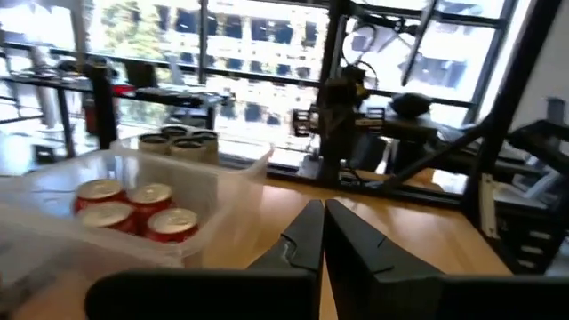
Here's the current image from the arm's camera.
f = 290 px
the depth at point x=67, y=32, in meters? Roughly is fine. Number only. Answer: 3.18
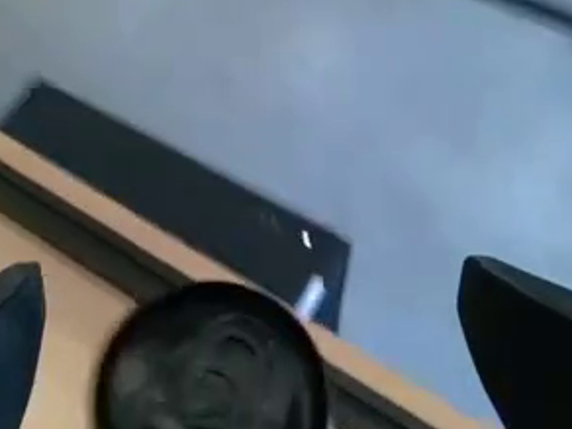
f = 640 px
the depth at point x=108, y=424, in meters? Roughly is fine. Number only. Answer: 0.14
